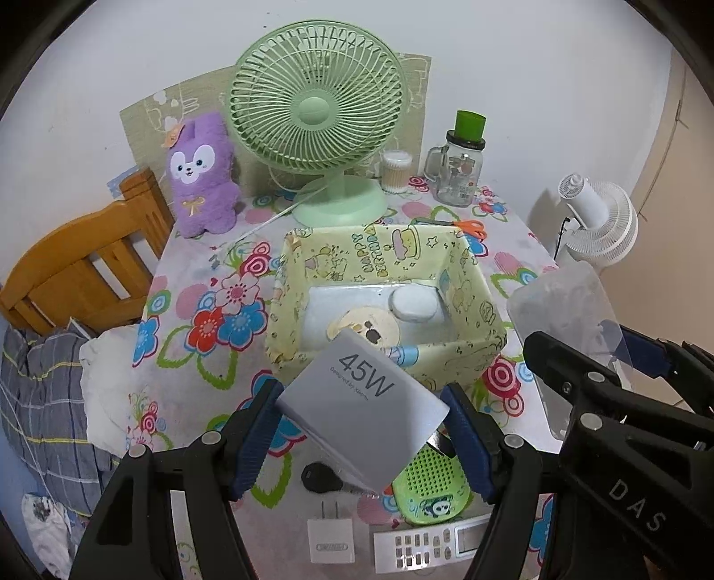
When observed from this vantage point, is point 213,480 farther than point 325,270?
No

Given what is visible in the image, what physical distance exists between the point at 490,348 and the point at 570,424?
0.149m

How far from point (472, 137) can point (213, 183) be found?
1.463 feet

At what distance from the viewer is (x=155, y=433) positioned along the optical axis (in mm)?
236

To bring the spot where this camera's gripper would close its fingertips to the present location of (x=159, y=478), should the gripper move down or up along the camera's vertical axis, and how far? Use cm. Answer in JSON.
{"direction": "down", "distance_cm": 1.7}

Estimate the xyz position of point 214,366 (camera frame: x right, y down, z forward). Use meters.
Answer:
(-0.175, 0.066, 0.292)

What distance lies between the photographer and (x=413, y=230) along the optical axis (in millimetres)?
290

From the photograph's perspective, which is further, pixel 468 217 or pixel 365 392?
pixel 468 217

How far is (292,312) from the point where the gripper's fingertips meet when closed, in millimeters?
148

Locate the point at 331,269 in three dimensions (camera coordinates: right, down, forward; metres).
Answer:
(-0.034, -0.050, 0.323)

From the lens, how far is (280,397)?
0.102m

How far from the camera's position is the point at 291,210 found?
46.7 centimetres

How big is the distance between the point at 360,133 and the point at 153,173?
0.435 m

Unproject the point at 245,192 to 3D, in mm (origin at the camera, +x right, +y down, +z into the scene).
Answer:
(-240, -251, 498)

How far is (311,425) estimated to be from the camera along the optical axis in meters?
0.098

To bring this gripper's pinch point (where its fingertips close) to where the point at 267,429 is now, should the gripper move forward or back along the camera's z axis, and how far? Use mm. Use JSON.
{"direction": "back", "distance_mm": 39}

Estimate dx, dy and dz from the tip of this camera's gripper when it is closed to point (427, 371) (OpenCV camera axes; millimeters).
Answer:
(57, 15, 91)

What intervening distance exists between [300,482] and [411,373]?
0.153 meters

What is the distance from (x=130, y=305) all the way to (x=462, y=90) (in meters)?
0.995

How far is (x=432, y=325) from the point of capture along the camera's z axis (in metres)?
0.317

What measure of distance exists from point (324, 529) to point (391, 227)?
0.306 meters

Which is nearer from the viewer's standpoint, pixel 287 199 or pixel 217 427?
pixel 217 427

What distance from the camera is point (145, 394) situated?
0.861ft

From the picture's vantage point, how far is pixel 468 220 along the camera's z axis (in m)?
0.462

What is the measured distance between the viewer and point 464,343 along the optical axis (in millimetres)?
202

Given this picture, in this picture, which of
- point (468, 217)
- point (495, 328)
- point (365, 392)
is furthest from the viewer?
point (468, 217)

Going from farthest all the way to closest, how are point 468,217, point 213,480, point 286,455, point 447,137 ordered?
point 468,217 > point 447,137 > point 286,455 > point 213,480
